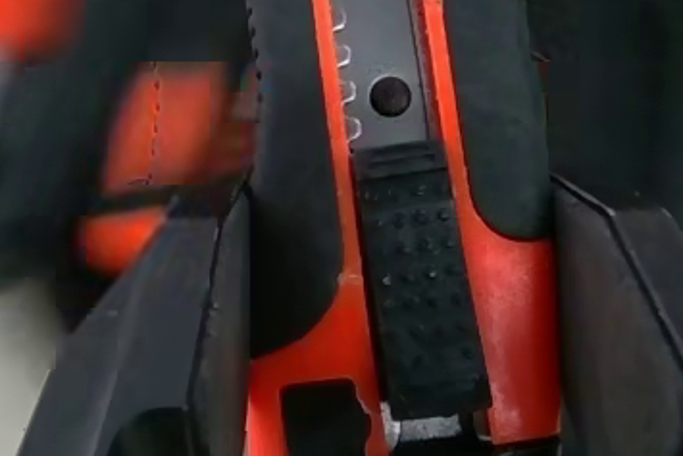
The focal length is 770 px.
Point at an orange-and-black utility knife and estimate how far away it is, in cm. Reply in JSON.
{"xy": [403, 385], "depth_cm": 8.9}
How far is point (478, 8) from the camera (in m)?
0.102
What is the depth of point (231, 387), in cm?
7.9
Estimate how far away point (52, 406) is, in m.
0.064
